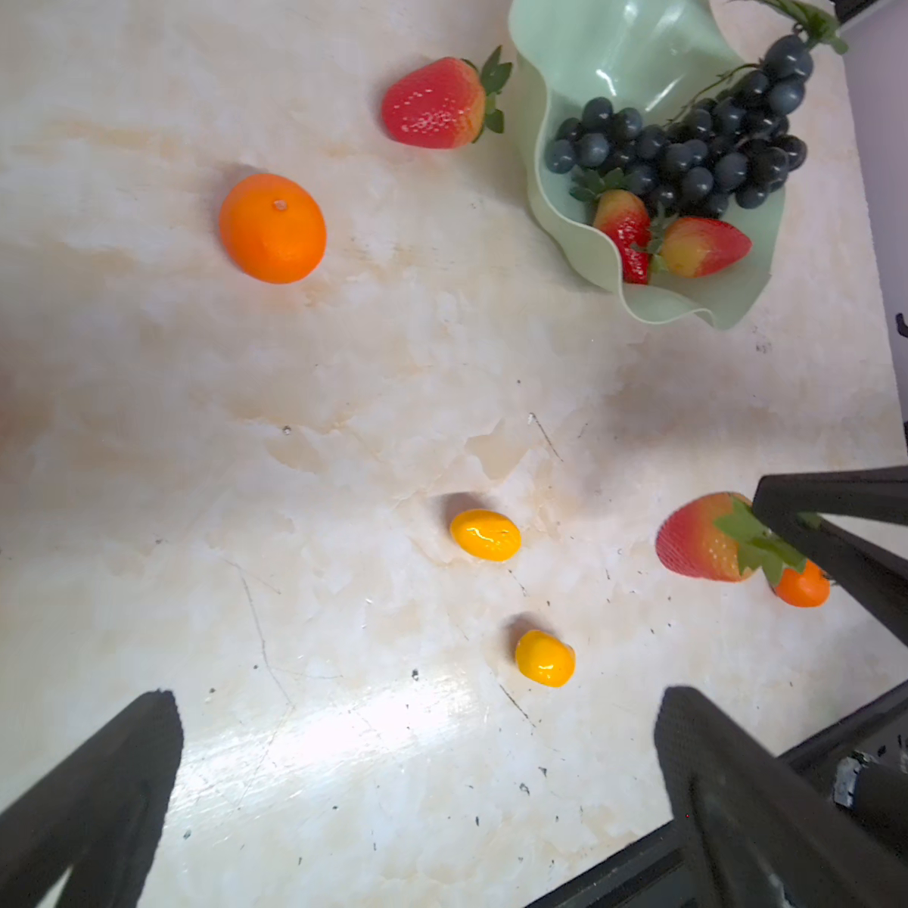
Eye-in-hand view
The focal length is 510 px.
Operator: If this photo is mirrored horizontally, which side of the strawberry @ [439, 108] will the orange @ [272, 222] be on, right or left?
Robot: Right.
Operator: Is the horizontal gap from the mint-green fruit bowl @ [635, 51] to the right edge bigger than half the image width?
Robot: No.
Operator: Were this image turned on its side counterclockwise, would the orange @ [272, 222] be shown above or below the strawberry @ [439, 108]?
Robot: Below.
